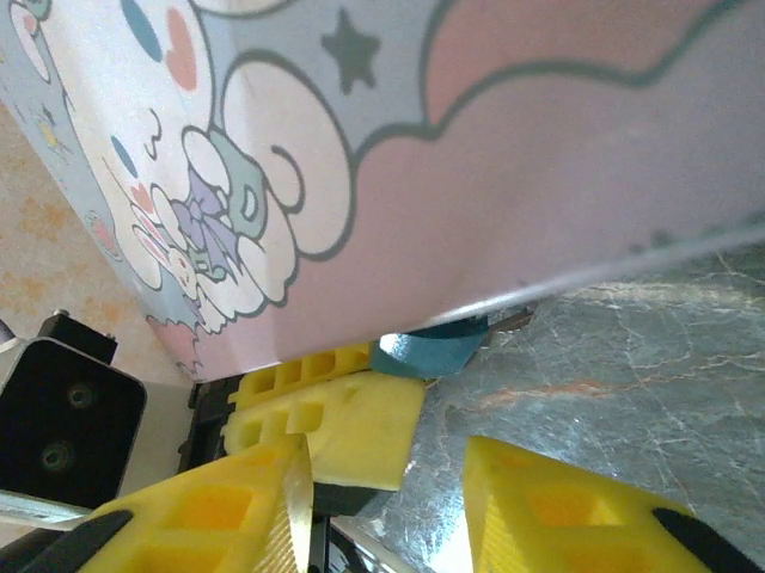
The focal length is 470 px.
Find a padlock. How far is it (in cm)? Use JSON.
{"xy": [430, 349], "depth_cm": 10.9}
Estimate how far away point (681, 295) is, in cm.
10.1
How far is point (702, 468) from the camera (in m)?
0.118
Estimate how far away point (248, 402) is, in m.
0.152
